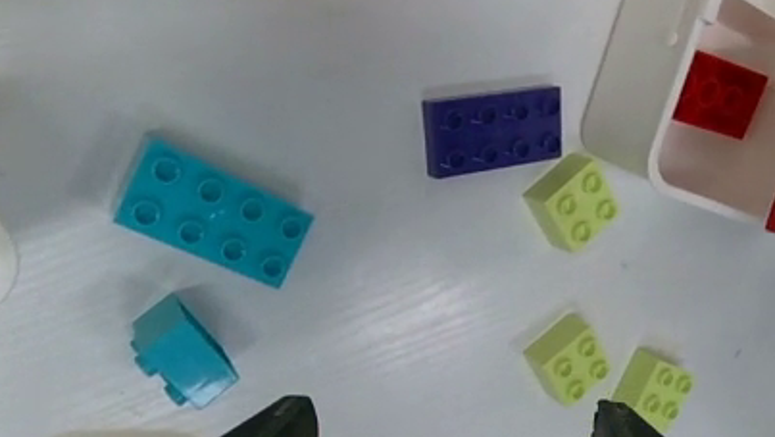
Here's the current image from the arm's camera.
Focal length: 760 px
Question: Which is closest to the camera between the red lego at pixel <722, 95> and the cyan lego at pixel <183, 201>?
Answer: the cyan lego

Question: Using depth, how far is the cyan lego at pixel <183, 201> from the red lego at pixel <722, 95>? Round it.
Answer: around 10 inches

